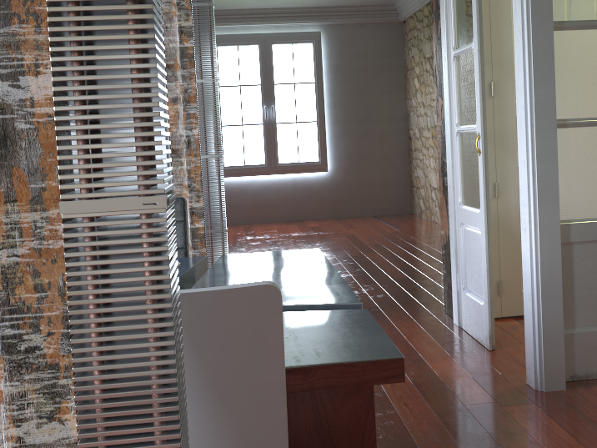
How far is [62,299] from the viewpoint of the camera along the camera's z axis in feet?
2.77

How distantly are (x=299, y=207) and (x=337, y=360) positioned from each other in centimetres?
898

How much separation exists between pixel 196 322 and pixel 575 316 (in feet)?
8.38

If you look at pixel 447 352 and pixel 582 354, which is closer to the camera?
pixel 582 354

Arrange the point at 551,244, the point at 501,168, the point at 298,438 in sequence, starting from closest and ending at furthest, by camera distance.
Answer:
1. the point at 298,438
2. the point at 551,244
3. the point at 501,168

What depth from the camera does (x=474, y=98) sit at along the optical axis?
385 centimetres

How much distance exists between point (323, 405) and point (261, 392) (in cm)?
86

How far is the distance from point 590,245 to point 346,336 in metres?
1.90

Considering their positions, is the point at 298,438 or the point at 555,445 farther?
the point at 555,445

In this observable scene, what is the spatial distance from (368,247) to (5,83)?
6992 millimetres

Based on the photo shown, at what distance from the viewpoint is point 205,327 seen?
1.22 metres

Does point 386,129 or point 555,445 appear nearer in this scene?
point 555,445

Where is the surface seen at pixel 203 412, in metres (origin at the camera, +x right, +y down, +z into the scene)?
(-0.16, 0.32, 1.28)

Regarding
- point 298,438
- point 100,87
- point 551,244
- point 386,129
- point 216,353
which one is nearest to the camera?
point 100,87

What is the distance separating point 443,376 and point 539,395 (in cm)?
48

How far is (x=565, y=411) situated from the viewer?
2995 mm

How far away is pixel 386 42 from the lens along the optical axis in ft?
34.3

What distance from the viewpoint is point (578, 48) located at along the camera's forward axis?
10.5 ft

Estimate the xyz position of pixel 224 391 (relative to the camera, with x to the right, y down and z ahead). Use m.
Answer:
(-0.12, 0.28, 1.27)

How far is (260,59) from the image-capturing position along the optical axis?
10.2m

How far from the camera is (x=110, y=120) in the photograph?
0.86 m

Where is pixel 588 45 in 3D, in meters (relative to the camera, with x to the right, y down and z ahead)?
(1.29, -0.79, 3.19)

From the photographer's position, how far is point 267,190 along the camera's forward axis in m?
10.5
